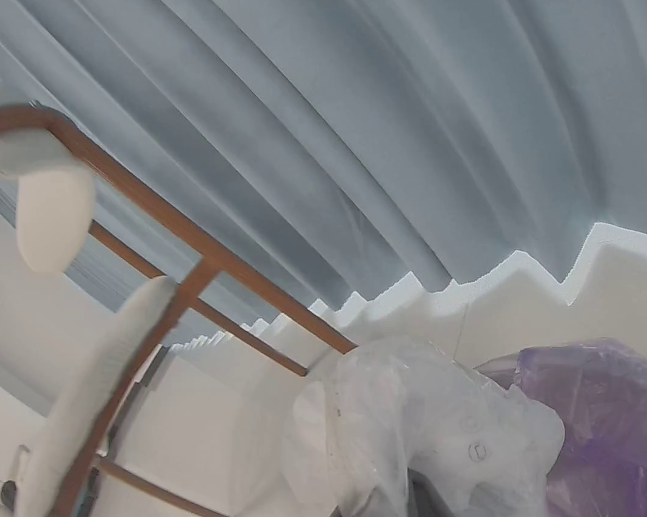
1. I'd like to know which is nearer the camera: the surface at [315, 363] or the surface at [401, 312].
surface at [401, 312]
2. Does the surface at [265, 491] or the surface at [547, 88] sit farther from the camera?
surface at [265, 491]
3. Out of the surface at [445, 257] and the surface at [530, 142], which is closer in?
surface at [530, 142]
